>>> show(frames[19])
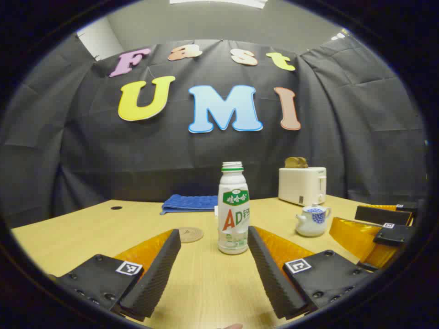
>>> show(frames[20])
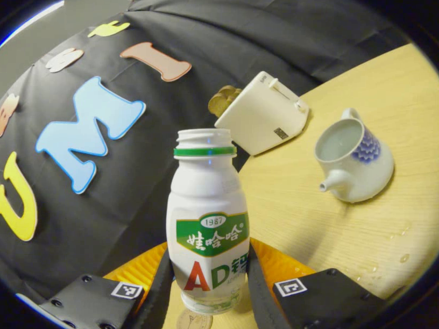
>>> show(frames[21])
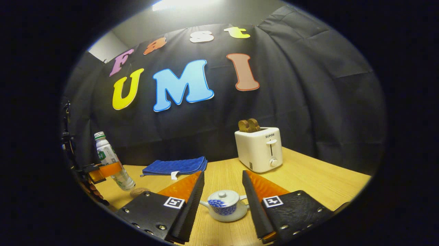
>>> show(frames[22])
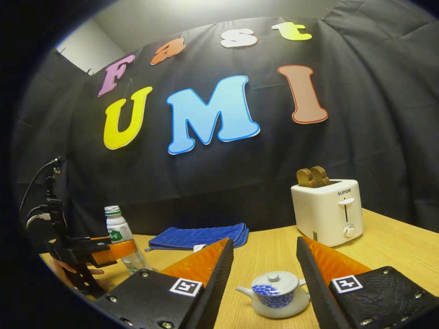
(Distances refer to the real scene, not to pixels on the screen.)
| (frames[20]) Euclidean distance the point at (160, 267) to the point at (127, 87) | 60.6 centimetres |
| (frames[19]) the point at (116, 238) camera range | 27.2 centimetres |
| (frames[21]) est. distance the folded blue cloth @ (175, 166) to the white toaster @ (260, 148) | 43.0 centimetres |
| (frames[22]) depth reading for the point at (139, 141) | 69.1 centimetres |
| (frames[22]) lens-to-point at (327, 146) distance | 53.3 centimetres |
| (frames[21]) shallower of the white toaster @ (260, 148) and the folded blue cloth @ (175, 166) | the white toaster |
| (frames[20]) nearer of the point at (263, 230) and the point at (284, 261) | the point at (284, 261) |
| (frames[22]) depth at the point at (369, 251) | 19.2 centimetres |
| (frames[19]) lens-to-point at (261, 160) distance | 71.7 centimetres |
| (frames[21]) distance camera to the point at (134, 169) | 49.2 centimetres |
